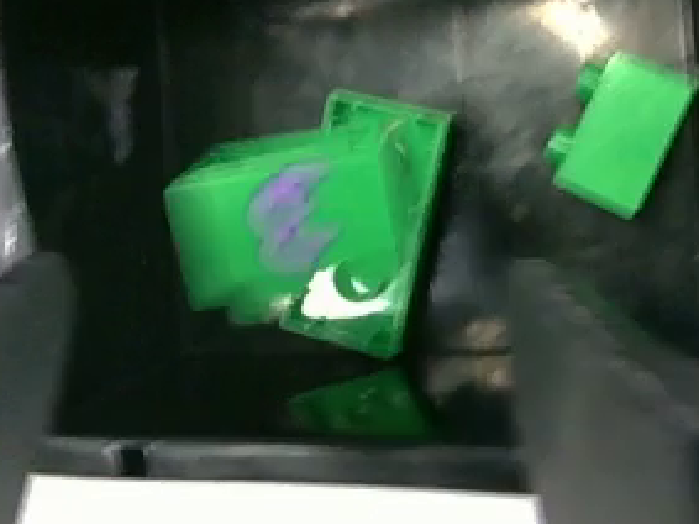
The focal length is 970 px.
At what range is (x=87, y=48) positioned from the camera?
0.768 ft

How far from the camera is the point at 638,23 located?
0.24m

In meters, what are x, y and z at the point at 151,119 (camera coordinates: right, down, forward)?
(-0.055, -0.040, 0.267)

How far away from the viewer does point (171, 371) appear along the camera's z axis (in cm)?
26.1

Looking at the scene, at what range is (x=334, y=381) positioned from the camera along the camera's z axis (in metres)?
0.24

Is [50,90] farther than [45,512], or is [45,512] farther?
[45,512]

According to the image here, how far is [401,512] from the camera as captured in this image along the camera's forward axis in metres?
0.28

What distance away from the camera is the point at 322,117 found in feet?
0.86

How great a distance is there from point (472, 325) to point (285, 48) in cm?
9.0

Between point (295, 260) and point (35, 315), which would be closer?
point (35, 315)

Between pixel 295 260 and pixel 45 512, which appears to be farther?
pixel 45 512

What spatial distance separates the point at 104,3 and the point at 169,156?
51mm

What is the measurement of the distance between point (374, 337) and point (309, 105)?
0.07m

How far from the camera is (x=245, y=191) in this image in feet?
0.80

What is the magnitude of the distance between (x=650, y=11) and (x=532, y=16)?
2.9 centimetres

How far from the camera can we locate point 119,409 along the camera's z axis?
0.751ft

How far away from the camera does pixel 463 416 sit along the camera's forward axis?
214 mm

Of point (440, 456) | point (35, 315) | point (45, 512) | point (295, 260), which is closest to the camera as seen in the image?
point (35, 315)

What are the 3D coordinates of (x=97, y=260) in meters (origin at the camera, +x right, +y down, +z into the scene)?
(-0.061, -0.001, 0.235)

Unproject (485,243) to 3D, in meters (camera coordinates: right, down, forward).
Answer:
(0.035, -0.005, 0.256)

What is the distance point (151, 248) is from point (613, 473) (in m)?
0.18

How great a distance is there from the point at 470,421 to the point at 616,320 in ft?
0.32

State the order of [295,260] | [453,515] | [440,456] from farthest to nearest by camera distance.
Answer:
1. [453,515]
2. [295,260]
3. [440,456]
